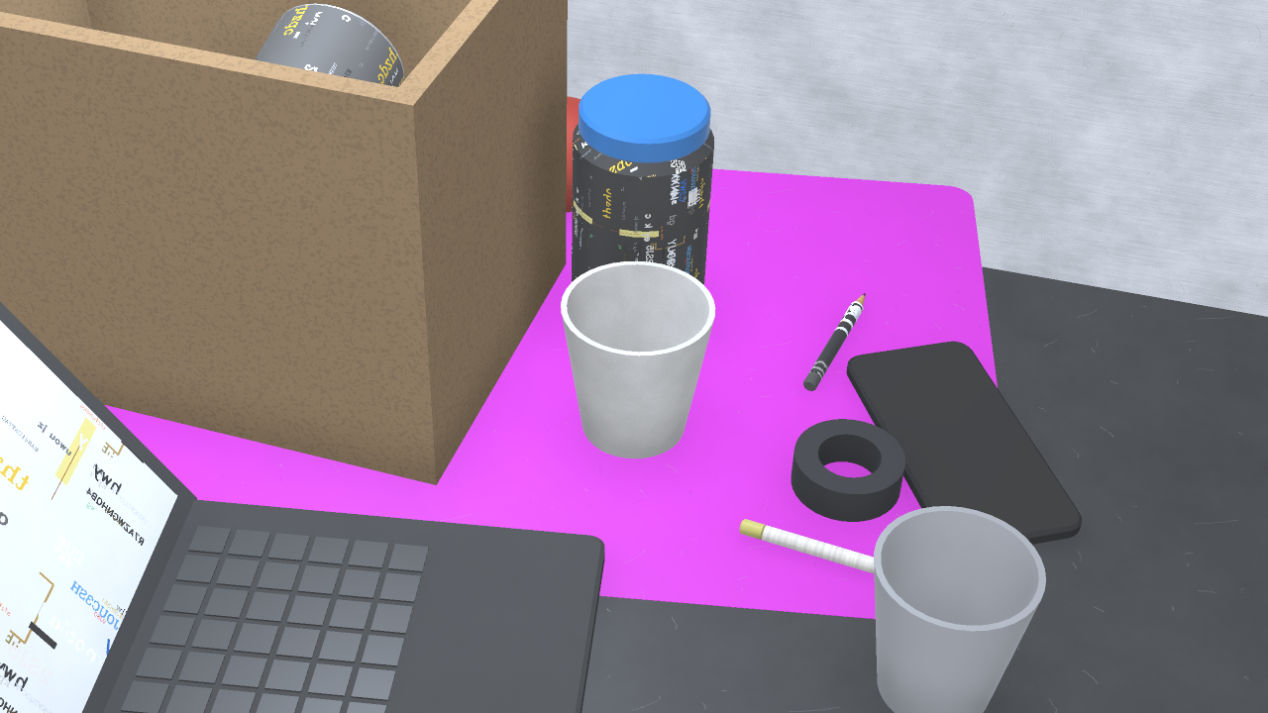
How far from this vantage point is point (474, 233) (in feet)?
2.674

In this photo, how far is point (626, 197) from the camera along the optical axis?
0.867 m

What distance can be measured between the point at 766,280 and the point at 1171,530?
27.6 cm

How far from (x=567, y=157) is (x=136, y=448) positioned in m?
0.321

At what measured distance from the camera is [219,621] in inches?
29.58

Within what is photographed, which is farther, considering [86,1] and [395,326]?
[86,1]

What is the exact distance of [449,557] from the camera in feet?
2.584

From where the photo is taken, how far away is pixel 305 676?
728mm

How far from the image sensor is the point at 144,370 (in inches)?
33.69

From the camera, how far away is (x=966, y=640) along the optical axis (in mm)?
681

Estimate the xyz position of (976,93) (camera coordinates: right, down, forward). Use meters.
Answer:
(0.272, -0.209, 1.329)

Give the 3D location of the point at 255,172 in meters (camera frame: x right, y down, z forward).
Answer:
(-0.170, -0.083, 0.752)

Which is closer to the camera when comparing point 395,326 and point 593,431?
point 395,326

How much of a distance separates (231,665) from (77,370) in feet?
0.724

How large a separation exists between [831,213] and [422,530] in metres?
0.371

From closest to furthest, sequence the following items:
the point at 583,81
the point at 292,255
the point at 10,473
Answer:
the point at 10,473 < the point at 292,255 < the point at 583,81

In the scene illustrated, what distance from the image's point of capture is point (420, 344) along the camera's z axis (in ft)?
2.578
